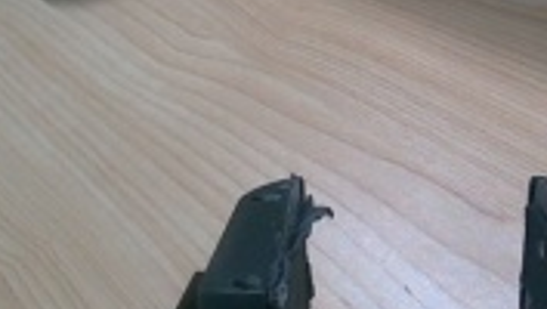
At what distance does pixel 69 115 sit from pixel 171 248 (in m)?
0.10

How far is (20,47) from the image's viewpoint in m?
0.34

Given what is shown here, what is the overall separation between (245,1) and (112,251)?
0.420ft

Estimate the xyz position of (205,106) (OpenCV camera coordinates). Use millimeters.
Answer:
(-25, -18, 265)

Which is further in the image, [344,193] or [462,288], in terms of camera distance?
[344,193]

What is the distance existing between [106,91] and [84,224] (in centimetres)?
7.0

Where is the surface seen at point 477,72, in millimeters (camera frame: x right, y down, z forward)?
(70, -28, 224)

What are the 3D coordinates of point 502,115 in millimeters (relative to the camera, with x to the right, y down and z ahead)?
(73, -12, 209)

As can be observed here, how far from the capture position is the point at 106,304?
0.719 ft

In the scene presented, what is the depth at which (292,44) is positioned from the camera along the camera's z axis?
0.887ft

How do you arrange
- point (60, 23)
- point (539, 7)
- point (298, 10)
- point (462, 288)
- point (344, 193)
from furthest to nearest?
point (60, 23) → point (298, 10) → point (539, 7) → point (344, 193) → point (462, 288)

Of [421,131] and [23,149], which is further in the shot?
[23,149]

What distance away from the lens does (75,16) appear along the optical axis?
343mm

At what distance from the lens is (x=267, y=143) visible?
0.785 feet

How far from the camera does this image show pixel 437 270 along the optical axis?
18.2cm

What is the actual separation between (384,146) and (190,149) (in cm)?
7.4

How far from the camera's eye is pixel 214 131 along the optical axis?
0.25 metres

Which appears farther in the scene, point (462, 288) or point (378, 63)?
point (378, 63)

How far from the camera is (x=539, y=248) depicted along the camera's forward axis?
0.306 ft

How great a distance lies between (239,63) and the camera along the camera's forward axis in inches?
10.80

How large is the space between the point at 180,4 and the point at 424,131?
0.487 feet

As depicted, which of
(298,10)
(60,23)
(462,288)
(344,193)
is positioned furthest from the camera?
(60,23)

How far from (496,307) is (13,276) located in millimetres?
164
